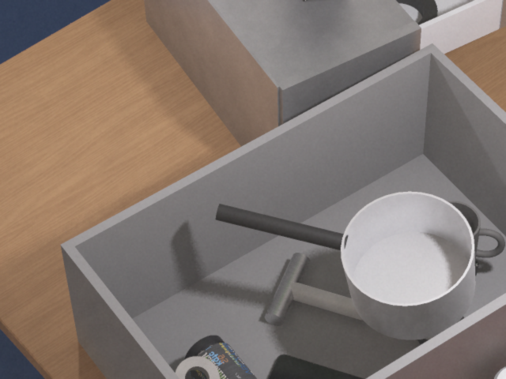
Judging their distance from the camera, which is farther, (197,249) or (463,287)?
(197,249)

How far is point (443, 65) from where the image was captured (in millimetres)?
2434

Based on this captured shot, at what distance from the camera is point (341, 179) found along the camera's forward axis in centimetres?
252.9

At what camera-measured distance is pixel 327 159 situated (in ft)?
8.110

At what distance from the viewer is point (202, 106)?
2.691 metres

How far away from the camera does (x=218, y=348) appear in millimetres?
2334

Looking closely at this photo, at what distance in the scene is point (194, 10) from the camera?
8.437 feet

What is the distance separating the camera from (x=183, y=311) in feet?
8.041

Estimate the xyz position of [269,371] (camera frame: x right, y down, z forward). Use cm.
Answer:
(2.3, 24.5, 238.5)

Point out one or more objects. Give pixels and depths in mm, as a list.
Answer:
- pot (394, 260): 2357 mm

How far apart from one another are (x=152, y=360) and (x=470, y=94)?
59.7 centimetres

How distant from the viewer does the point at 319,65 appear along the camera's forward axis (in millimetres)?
2414

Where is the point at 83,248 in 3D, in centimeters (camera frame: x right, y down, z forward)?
(-21.7, 7.5, 226.8)

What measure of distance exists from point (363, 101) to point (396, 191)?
19.9cm

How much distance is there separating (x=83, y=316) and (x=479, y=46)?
81.1 cm

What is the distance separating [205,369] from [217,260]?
0.751ft

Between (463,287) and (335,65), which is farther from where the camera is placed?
(335,65)
